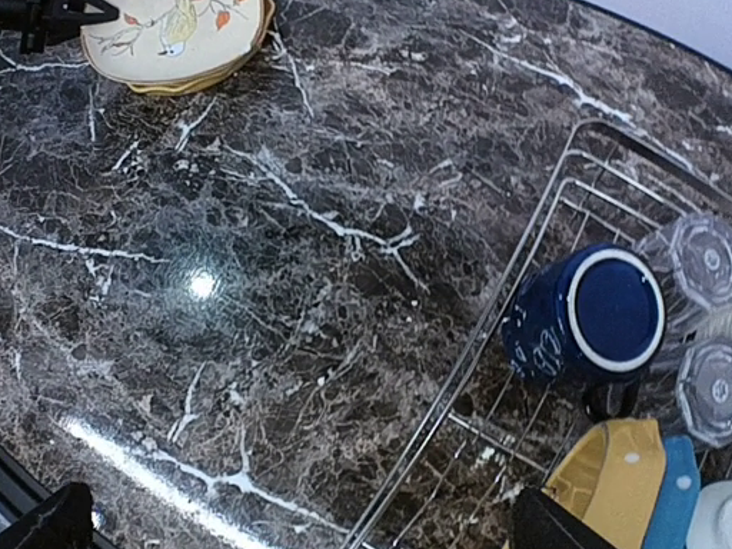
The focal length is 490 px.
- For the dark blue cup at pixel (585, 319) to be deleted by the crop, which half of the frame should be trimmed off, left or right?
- Right.
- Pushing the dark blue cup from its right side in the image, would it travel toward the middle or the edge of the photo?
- The middle.
